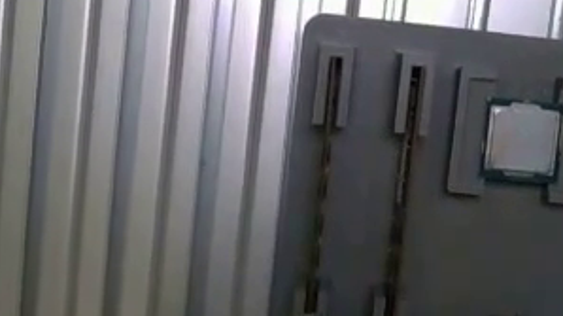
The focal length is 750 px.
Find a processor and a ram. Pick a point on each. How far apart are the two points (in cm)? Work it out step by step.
Processor: at (524, 140), depth ≈ 34.0 cm
Ram: at (397, 214), depth ≈ 34.9 cm
Difference across the image ≈ 6.7 cm
Depth difference = 34.9 − 34.0 = 0.9 cm
Distance = √(difference across the image² + depth difference²) = √(6.7² + 0.9²) = 6.8 cm
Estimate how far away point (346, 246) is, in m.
0.353
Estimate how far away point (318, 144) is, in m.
0.348
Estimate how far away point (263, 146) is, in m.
0.356
